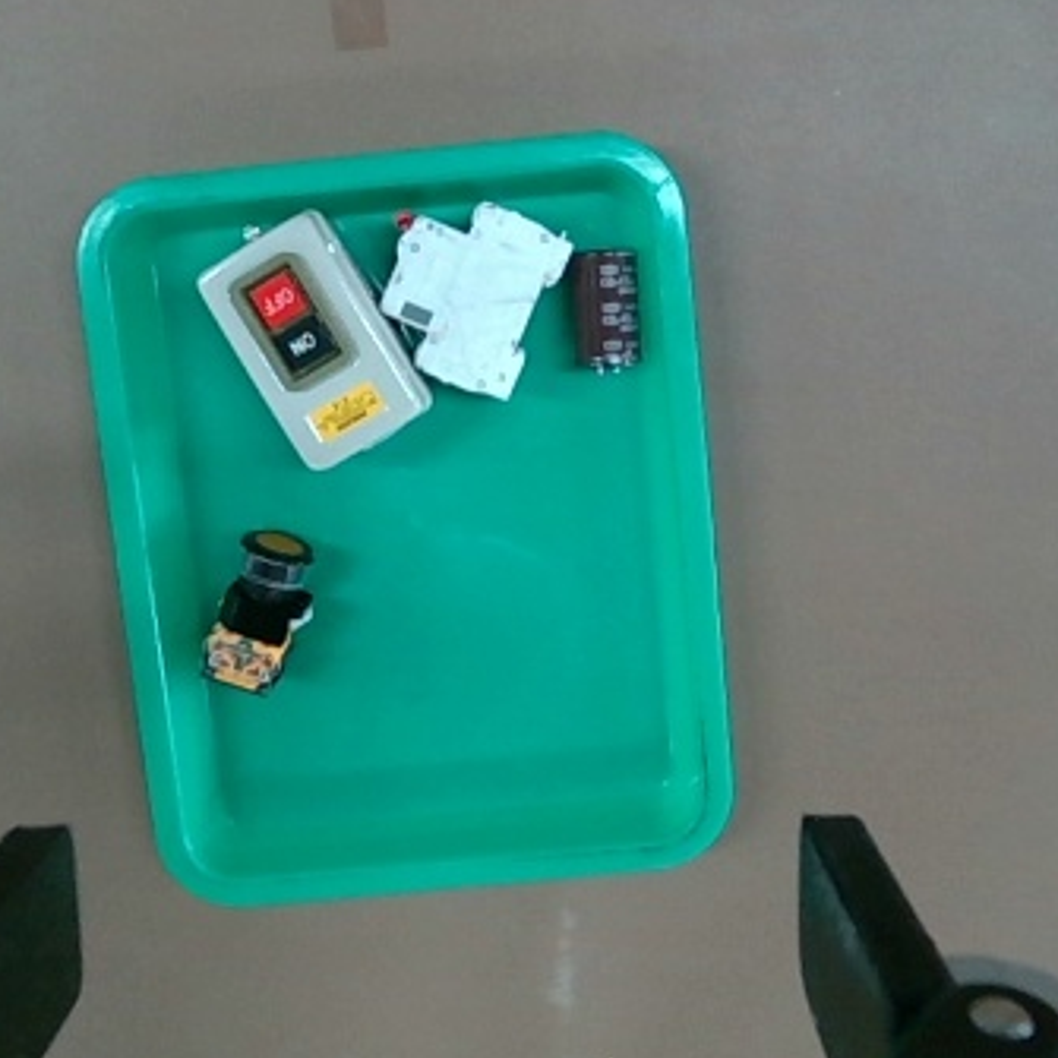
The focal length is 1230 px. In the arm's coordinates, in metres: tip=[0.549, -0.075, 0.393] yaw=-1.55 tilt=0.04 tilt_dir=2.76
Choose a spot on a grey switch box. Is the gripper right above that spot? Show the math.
Grey switch box: at (304, 345)
Going straight down, the gripper lands at: (513, 407)
Gap right in the image ≈ -0.083 m
Gap up in the image ≈ 0.035 m
Image right, in the arm's axes = (cos(yaw), sin(yaw)) = (cos(-1.55), sin(-1.55)) = (0.021, -1.000)
Image up, in the arm's axes = (-sin(yaw), cos(yaw)) = (1.000, 0.021)
Move = gap right · image right + gap up · image up = -0.083 · (0.021, -1.000) + 0.035 · (1.000, 0.021) = (0.033, 0.084) m
Target = tip + move = (0.549, -0.075) + (0.033, 0.084) = (0.582, 0.009) m
Distance to move = √(0.033² + 0.084²) = 0.090 m
Lined up (within 0.02 m)? 0.090 ≥ 0.02, so no
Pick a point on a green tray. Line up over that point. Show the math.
Green tray: at (450, 715)
Going straight down, the gripper lands at: (513, 407)
Gap right in the image ≈ -0.033 m
Gap up in the image ≈ -0.145 m
Image right, in the arm's axes = (cos(yaw), sin(yaw)) = (cos(-1.55), sin(-1.55)) = (0.021, -1.000)
Image up, in the arm's axes = (-sin(yaw), cos(yaw)) = (1.000, 0.021)
Move = gap right · image right + gap up · image up = -0.033 · (0.021, -1.000) + (-0.145) · (1.000, 0.021) = (-0.146, 0.030) m
Target = tip + move = (0.549, -0.075) + (-0.146, 0.030) = (0.403, -0.045) m
Distance to move = √((-0.146)² + 0.030²) = 0.149 m
Lined up before the move (within 0.02 m)? 0.149 ≥ 0.02, so no
